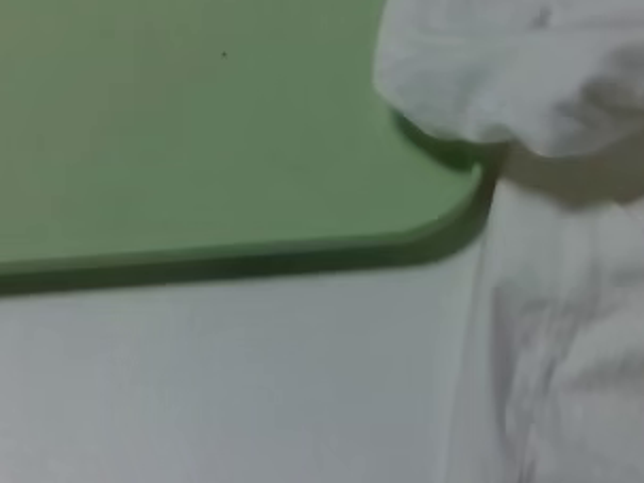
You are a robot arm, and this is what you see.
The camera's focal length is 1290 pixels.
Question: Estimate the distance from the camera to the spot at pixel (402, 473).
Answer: Around 37.5 centimetres.

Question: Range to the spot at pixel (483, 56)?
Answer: Around 39.6 centimetres.

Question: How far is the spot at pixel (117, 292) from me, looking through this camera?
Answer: Around 41.3 centimetres.

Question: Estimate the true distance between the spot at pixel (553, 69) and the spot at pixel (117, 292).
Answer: Around 15.3 centimetres.

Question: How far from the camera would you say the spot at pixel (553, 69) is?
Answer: Around 37.7 centimetres.

